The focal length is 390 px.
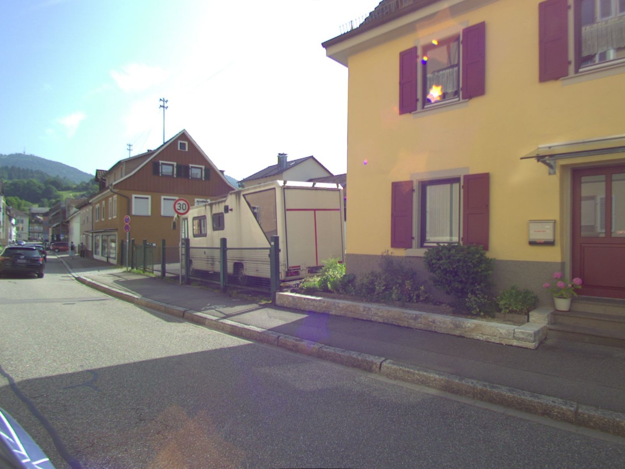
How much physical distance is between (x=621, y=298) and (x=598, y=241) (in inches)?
36.1

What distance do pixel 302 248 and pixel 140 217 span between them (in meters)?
19.8

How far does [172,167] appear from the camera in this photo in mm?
28685

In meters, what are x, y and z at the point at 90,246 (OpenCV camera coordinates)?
(-21.47, 1.11, 38.07)

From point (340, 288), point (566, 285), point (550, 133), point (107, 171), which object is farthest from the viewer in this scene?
point (107, 171)

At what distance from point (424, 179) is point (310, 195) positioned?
4302 mm

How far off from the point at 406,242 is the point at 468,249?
1520 mm

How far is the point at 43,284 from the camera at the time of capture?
52.1ft

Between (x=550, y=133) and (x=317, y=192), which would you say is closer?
(x=550, y=133)

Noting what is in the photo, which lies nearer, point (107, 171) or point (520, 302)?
point (520, 302)

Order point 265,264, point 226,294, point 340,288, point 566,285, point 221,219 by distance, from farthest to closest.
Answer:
1. point 221,219
2. point 265,264
3. point 226,294
4. point 340,288
5. point 566,285

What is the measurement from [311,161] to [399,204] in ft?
133

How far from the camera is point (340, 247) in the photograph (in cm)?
1225

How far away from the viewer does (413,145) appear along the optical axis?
7.99 meters

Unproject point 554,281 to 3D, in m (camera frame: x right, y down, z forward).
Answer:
(3.89, 0.73, 6.21)

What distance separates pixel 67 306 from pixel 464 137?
393 inches

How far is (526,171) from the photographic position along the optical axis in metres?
6.54

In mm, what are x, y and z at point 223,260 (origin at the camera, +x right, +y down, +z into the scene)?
(-3189, 910, 14048)

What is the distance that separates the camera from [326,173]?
162 feet

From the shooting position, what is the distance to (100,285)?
14.3 m

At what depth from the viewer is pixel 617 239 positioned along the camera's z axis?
610 centimetres

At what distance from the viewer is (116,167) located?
99.1 feet

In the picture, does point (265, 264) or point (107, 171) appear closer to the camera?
point (265, 264)
